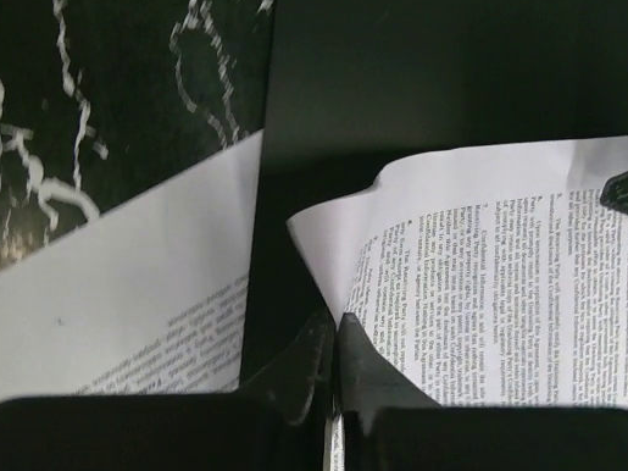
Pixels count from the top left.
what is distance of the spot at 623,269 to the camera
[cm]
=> 24.7 centimeters
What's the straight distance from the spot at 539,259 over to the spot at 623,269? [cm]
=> 6.0 centimeters
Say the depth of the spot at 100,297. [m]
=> 0.173 meters
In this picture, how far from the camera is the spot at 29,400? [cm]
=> 3.5 centimeters
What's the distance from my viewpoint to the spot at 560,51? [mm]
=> 219 millimeters
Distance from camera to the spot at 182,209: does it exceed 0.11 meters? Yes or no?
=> yes
